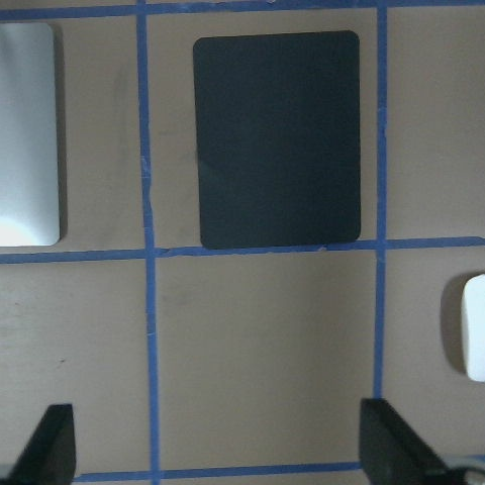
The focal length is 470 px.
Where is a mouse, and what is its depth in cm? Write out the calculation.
Pixel: (481, 295)
Endpoints: (480, 275), (480, 381)
Size in pixels = 381 - 275 = 106 px
Physical size ≈ 11.4 cm
Depth = focal length × physical size / size in pixels = 470 × 11.4 / 106 = 50.5 cm
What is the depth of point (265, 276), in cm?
48.6
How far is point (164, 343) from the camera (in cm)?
49.1
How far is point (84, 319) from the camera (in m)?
0.487
